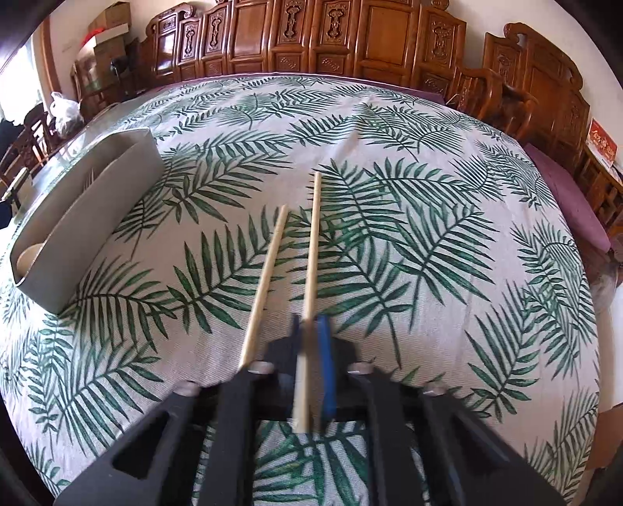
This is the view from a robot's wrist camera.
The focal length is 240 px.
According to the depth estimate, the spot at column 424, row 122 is 11.8 in from the camera.
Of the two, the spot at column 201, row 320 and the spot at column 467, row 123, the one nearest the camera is the spot at column 201, row 320.
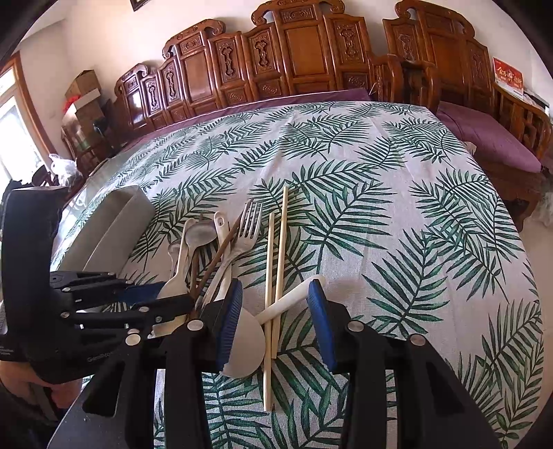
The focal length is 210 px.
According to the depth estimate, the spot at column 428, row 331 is 4.8 in from the camera.
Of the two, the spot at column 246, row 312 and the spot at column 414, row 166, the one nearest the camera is the spot at column 246, row 312.
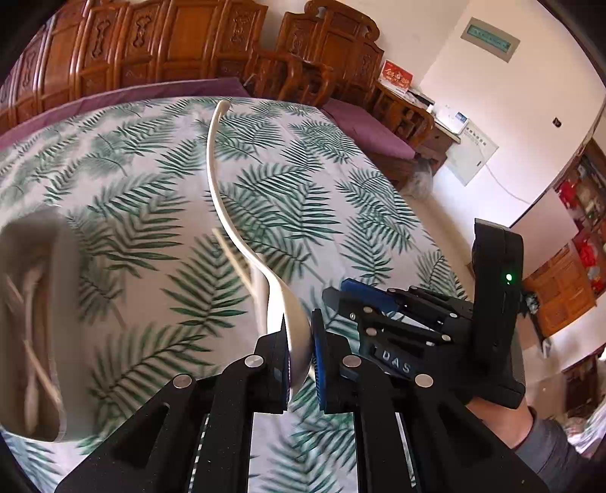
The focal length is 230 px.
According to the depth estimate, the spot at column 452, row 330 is 5.5 in from the camera.
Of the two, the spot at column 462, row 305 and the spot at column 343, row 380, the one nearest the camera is the spot at column 343, row 380.
